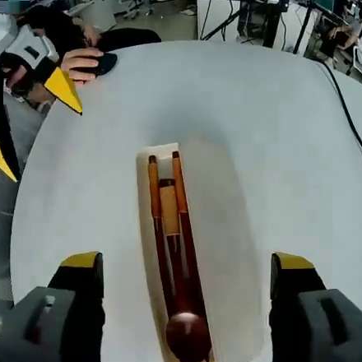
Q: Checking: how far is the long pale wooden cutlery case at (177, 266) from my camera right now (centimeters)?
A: The long pale wooden cutlery case at (177, 266) appears at a camera distance of 13.2 cm.
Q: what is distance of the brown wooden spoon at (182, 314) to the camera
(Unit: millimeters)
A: From the viewpoint of this photo, the brown wooden spoon at (182, 314) is 111 mm away.
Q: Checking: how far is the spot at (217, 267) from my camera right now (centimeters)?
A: The spot at (217, 267) appears at a camera distance of 14.1 cm.
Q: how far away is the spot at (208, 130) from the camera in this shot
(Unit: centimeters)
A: In this image, the depth of the spot at (208, 130) is roughly 19.2 cm.
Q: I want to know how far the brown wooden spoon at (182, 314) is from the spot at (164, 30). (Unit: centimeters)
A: Between the brown wooden spoon at (182, 314) and the spot at (164, 30), the distance is 261.9 cm.
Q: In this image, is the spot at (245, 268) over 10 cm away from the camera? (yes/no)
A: Yes
